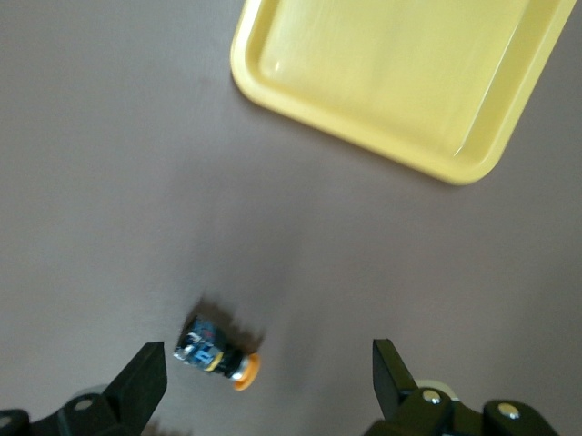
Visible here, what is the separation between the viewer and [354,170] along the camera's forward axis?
0.342 m

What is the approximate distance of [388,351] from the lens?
135 millimetres

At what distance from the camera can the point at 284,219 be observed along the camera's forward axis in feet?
1.131

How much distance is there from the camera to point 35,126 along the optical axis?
0.974ft

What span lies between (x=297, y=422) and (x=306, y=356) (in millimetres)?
87

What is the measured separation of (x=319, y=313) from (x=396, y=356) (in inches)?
9.78

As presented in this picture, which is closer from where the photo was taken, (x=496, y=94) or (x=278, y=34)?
(x=278, y=34)

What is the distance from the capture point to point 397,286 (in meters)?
0.379

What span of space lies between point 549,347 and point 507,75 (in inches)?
12.90

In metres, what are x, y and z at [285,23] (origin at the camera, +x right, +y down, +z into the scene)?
(-0.006, -0.171, 0.303)

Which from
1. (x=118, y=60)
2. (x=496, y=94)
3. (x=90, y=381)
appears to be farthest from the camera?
(x=90, y=381)

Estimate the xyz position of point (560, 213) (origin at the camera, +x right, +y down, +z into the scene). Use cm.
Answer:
(29.5, -0.7, 38.4)

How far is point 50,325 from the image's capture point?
1.109 ft

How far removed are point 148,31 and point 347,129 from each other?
186 millimetres

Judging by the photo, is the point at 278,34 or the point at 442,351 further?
the point at 442,351

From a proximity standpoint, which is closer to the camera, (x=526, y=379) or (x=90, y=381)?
(x=90, y=381)

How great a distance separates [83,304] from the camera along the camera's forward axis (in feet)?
1.109

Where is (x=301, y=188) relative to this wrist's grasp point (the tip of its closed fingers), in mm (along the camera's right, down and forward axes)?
(19, -90, 176)

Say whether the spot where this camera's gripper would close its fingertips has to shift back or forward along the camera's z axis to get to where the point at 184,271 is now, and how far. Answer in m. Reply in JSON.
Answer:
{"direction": "forward", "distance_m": 0.180}

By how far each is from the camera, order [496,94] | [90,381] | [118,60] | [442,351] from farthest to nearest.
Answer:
[442,351], [90,381], [496,94], [118,60]

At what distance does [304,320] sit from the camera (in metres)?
0.374

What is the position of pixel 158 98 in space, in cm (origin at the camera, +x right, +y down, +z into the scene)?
(-11.7, -10.5, 30.4)

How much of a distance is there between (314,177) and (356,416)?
0.288 meters

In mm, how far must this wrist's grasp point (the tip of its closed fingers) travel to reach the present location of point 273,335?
220

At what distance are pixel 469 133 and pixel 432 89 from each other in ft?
0.193

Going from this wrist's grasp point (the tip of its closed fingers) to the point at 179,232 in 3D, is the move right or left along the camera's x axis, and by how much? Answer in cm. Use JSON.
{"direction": "left", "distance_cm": 9.7}

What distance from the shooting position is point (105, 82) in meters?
0.296
